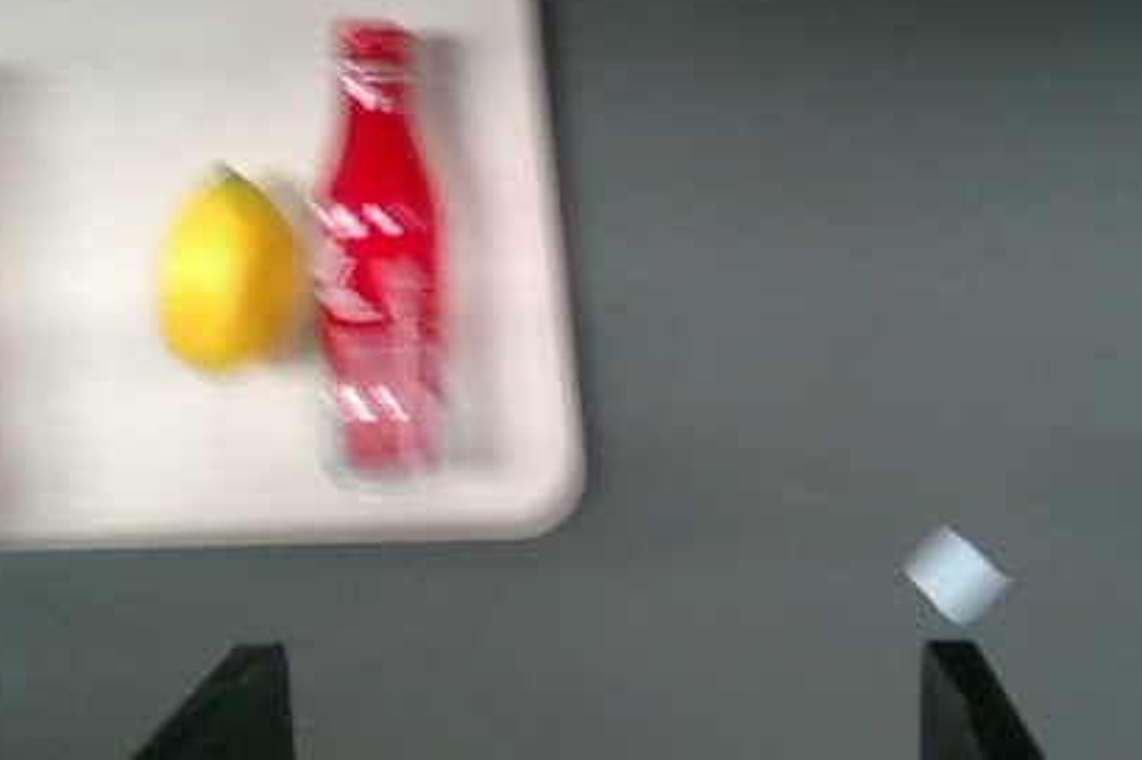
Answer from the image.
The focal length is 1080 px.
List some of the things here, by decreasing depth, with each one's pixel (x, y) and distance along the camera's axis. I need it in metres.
- yellow lemon: [227, 285], 0.429 m
- red bottle: [377, 240], 0.420 m

